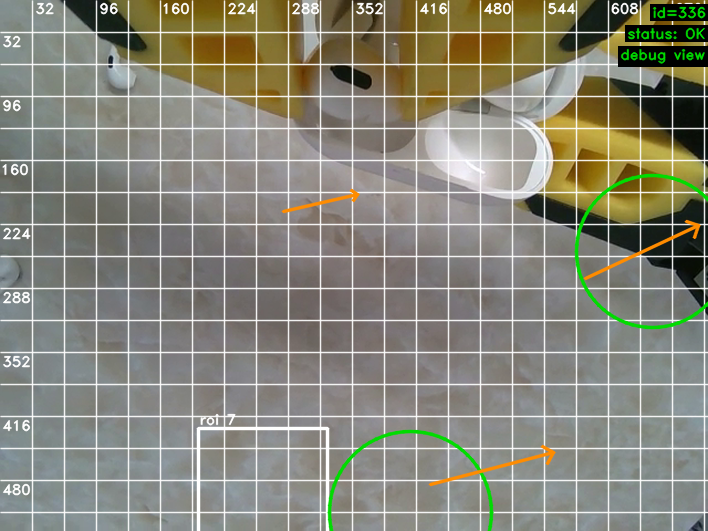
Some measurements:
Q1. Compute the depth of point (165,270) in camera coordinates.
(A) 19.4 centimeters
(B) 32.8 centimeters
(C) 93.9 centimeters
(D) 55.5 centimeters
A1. B

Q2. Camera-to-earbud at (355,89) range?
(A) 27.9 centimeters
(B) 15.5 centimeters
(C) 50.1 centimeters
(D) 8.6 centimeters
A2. D

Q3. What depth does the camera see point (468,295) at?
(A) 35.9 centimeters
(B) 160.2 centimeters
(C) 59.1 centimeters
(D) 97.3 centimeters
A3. A

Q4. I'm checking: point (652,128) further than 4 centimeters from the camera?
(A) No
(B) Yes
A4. B

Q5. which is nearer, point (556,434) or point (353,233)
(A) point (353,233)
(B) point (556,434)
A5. A

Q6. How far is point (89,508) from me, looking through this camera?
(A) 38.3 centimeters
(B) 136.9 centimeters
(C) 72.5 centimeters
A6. A

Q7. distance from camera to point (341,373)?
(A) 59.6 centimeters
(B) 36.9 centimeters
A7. B

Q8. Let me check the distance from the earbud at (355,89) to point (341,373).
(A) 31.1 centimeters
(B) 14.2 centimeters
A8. A

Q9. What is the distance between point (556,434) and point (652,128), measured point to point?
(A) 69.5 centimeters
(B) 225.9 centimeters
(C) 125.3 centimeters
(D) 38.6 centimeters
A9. D

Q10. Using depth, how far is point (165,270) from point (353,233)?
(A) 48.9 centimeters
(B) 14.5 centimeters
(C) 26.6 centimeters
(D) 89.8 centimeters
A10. B

